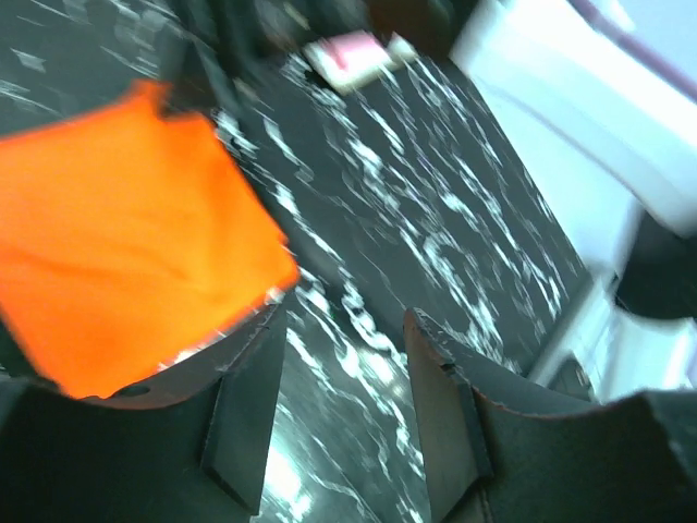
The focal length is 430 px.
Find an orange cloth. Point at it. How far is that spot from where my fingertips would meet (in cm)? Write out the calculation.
Where the fingertips would meet: at (344, 320), depth ≈ 14.9 cm
Orange cloth: at (142, 245), depth ≈ 34.0 cm
Ahead = object depth - fingertip depth = 34.0 - 14.9 = 19.1 cm
Right of the fingertips ≈ -16.5 cm
Down from the fingertips ≈ -3.5 cm
Total distance = √(ahead² + right² + down²) = √(19.1² + (-16.5)² + (-3.5)²) = 25.5 cm
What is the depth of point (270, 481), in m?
0.381
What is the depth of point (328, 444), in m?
0.416
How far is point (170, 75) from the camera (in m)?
0.329
